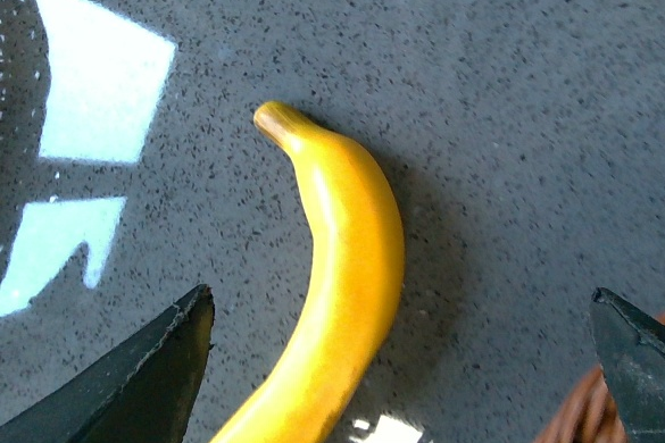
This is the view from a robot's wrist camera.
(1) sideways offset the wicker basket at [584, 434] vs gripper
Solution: 56 mm to the right
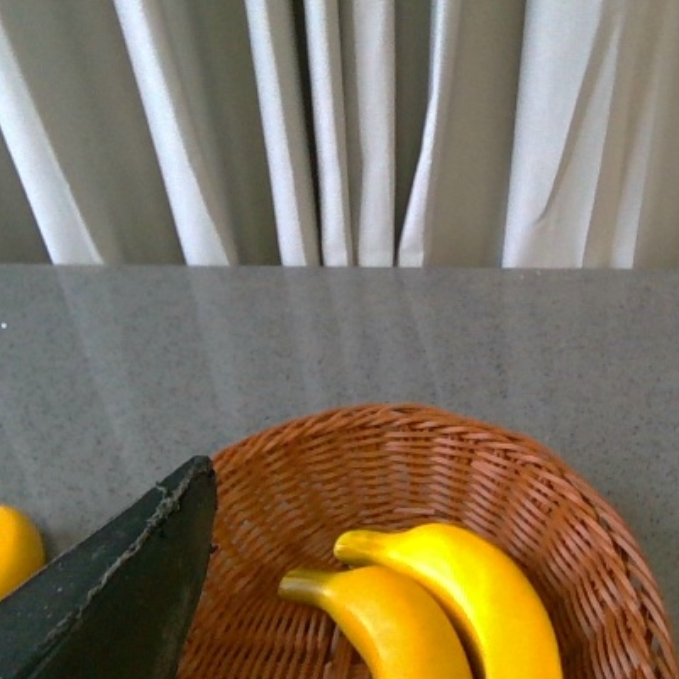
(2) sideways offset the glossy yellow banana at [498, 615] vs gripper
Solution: 16 mm to the right
